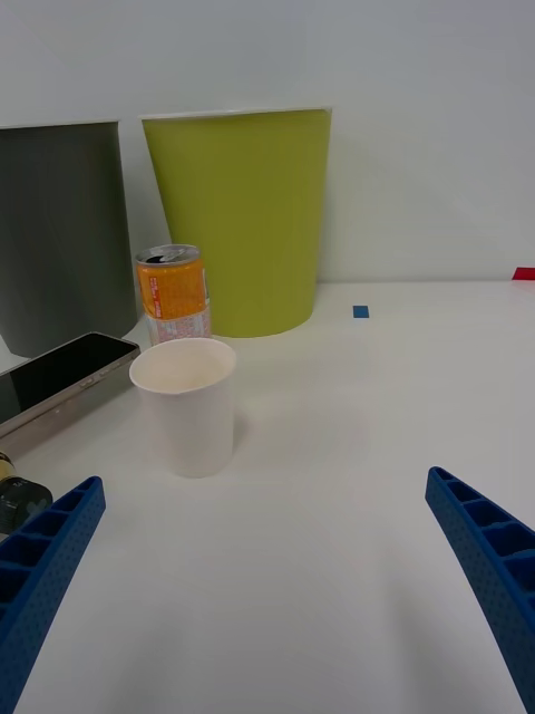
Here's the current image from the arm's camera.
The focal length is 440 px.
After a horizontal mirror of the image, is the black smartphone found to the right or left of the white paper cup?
Right
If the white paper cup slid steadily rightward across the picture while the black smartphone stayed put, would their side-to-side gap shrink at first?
No
